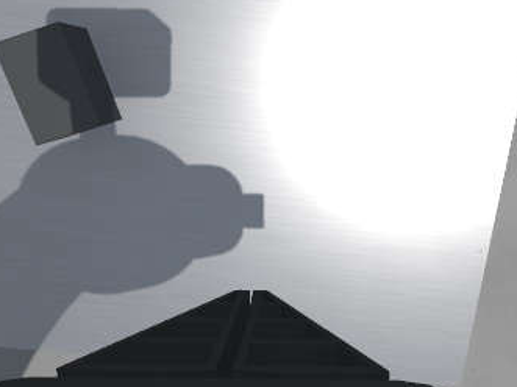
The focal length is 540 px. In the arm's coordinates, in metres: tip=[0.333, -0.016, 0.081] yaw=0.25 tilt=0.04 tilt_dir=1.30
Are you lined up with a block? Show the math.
Block: pixel (57, 81)
Spot straight below the gripper: (267, 201)
Error right in the image ~ -0.081 m
Error up in the image ~ 0.054 m
Image right, in the arm's axes = (cos(yaw), sin(yaw)) = (cos(0.25), sin(0.25)) = (0.969, 0.247)
Image up, in the arm's axes = (-sin(yaw), cos(yaw)) = (-0.247, 0.969)
Move = error right * image right + error up * image up = -0.081 * (0.969, 0.247) + 0.054 * (-0.247, 0.969) = (-0.092, 0.032) m
New position = tip + move = (0.333, -0.016) + (-0.092, 0.032) = (0.241, 0.016) m
Distance to move = sqrt((-0.092)**2 + 0.032**2) = 0.097 m
Lined up (within 0.02 m)? 0.097 >= 0.02, so no
